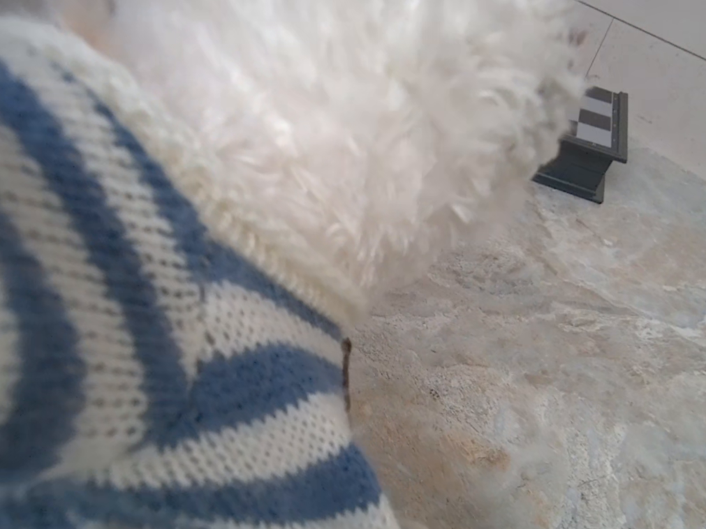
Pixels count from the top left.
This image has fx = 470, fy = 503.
Can you tell me whether the spot at pixel (486, 113) or the spot at pixel (127, 167) is closer to the camera?
Answer:
The spot at pixel (127, 167)
Tell me how far into the scene the spot at pixel (121, 126) sits, measured from the camera. A rough figure will do. Don't use digits.
Answer:
Seven centimetres
need distance the spot at pixel (684, 169) to the spot at pixel (689, 477)
A rough figure will do. Don't use digits.
Answer:
Thirty-six centimetres
